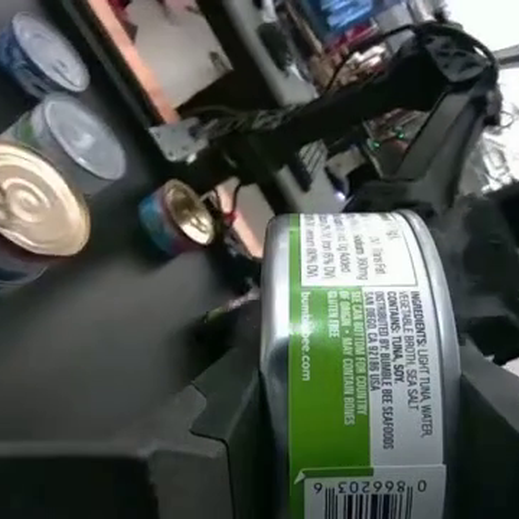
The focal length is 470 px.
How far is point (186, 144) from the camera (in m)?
0.665
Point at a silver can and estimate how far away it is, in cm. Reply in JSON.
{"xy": [361, 339], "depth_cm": 8.0}
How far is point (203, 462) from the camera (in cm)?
4.2
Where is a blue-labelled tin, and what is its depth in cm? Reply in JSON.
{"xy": [36, 56], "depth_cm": 44.3}
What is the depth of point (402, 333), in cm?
8.1
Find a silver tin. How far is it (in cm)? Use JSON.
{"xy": [277, 250], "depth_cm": 9.4}
